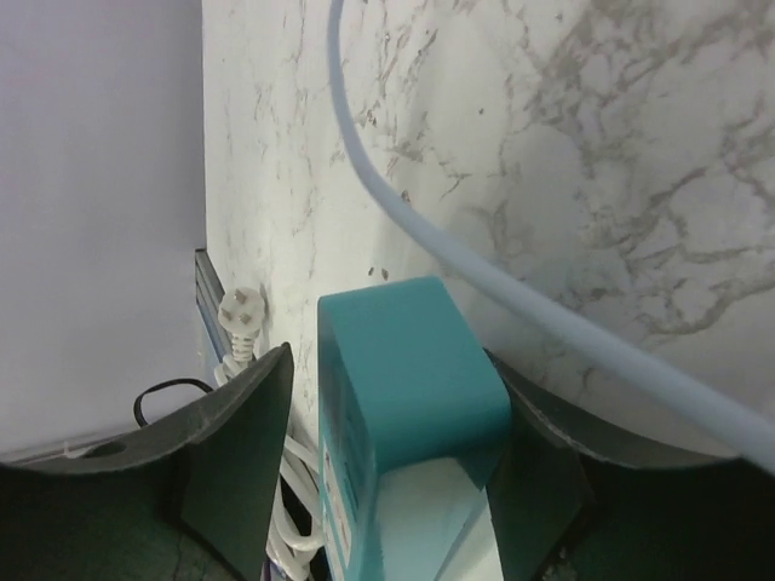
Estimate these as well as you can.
### How far apart are the jaw tips and the teal power strip in mm? Reply in plain English.
The fingertips are 44 millimeters from the teal power strip.

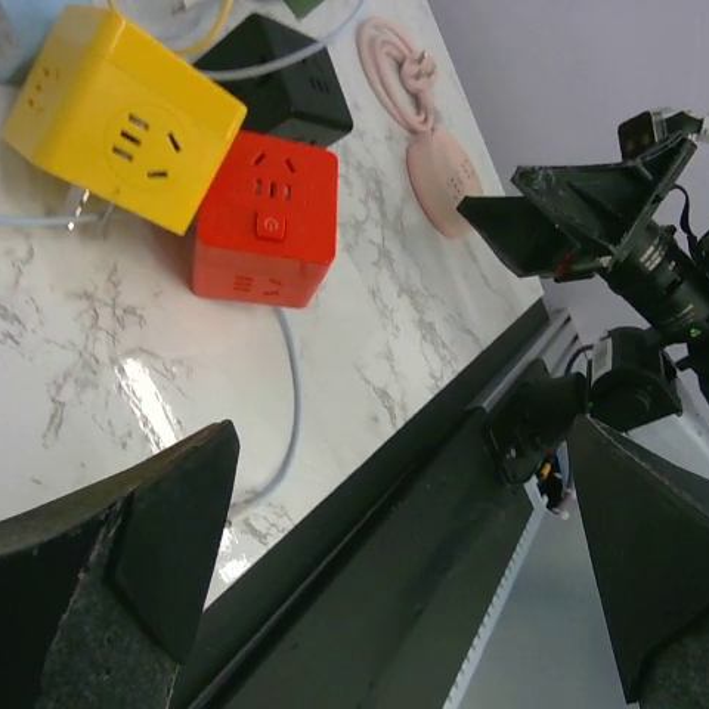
### How far apart are the jaw tips and the red cube socket located at (266, 232) in mm? Reply in plain English.
The fingertips are 130 millimeters from the red cube socket located at (266, 232).

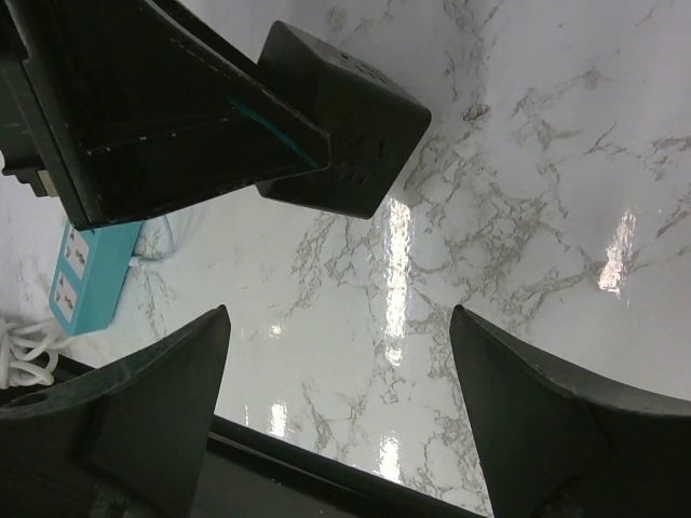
### How far apart are the jaw tips and the teal power strip in mm? Reply in plain English.
The fingertips are 261 millimeters from the teal power strip.

